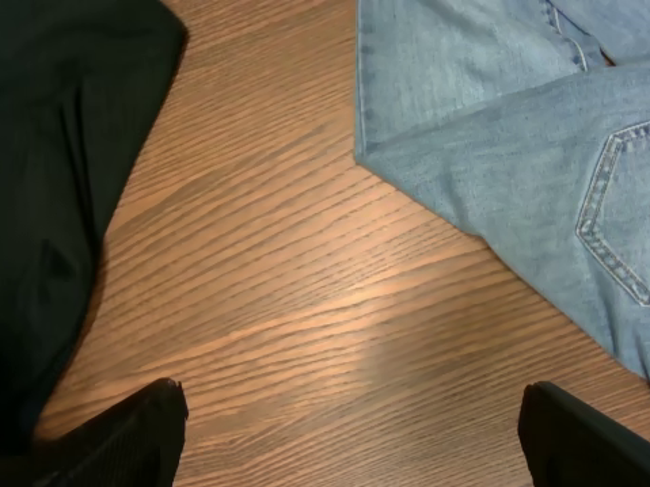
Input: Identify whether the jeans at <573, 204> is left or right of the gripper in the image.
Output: The answer is right.
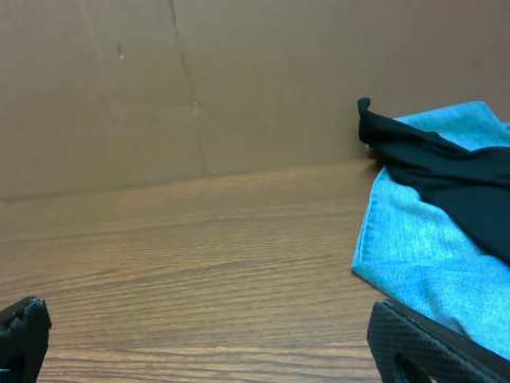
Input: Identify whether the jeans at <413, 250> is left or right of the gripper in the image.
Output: The answer is right.
